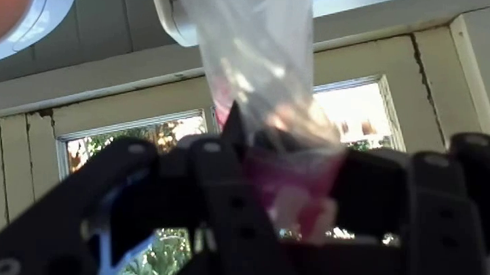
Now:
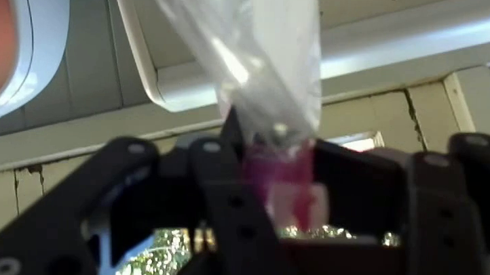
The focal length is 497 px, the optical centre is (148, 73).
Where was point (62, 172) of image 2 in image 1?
[73, 115]
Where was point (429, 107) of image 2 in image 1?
[434, 51]
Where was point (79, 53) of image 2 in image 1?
[88, 0]
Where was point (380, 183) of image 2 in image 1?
on the gripper
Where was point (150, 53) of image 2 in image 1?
out of view
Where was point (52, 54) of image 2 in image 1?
out of view
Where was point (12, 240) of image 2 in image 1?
on the gripper
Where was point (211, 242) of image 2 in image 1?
on the gripper
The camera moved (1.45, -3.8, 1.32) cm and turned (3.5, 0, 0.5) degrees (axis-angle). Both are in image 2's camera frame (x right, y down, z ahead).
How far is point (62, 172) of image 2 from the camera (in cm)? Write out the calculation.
Match in image 1: (73, 115)
Lens distortion: small
Without the rotation = (73, 115) rotated by (-3.5, 0, -0.5) degrees = (73, 146)
Shift in y = 146 - 172 = -26 px
Pixels from centre = 146 - 73 = 73 px
Depth = (focal length * move down - pixels from centre * move ahead) / shift = (497 * (-3.8) - 73 * 1.32) / (-26) = (-1888.6 - 96.36) / (-26) = -1984.96 / (-26) = 76.3 cm
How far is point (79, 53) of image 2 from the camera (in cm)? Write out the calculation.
Match in image 1: (88, 0)
Lens distortion: small
Without the rotation = (88, 0) rotated by (-3.5, 0, -0.5) degrees = (88, 31)
Shift in y = 31 - 53 = -22 px
Pixels from centre = 31 - 73 = -42 px
Depth = (focal length * move down - pixels from centre * move ahead) / shift = (497 * (-3.8) - (-42) * 1.32) / (-22) = (-1888.6 - (-55.44)) / (-22) = -1833.16 / (-22) = 83.3 cm
